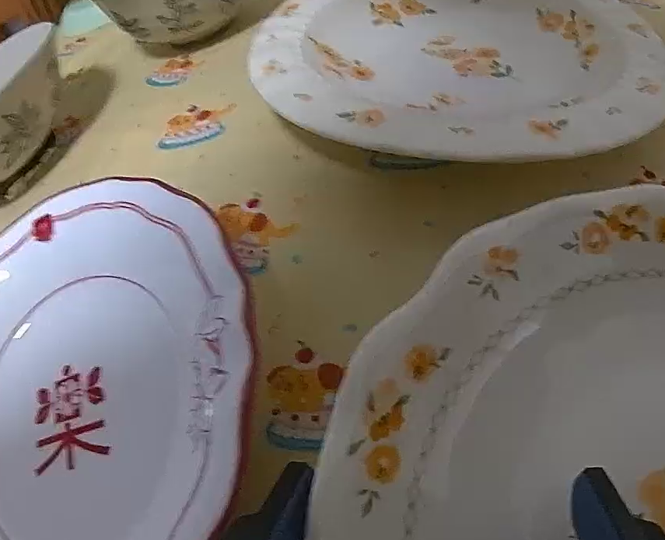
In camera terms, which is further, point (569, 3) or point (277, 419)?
point (569, 3)

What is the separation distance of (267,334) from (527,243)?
0.291ft

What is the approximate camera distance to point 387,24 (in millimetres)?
247

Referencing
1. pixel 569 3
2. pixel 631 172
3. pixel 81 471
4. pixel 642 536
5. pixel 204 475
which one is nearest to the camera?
pixel 642 536

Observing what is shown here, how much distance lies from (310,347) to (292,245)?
0.043 m

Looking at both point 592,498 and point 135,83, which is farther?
point 135,83

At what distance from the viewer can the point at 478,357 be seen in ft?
0.398

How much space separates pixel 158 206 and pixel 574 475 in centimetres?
15.9

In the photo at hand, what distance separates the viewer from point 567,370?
0.403 ft

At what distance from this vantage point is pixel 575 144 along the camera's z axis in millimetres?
145

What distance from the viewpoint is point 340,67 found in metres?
0.220

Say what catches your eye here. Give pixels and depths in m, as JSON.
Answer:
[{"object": "red character", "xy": [78, 379], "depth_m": 0.159}, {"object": "deep floral plate", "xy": [460, 53], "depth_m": 0.231}]

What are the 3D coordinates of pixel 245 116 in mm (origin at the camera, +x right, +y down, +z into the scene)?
(-46, -78, 231)

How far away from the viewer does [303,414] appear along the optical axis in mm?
143

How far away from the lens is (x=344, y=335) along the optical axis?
155mm

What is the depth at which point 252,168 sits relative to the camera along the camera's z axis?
0.208 metres

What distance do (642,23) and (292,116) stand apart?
190mm

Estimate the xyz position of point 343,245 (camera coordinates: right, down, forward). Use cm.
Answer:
(0.4, -0.9, 17.5)
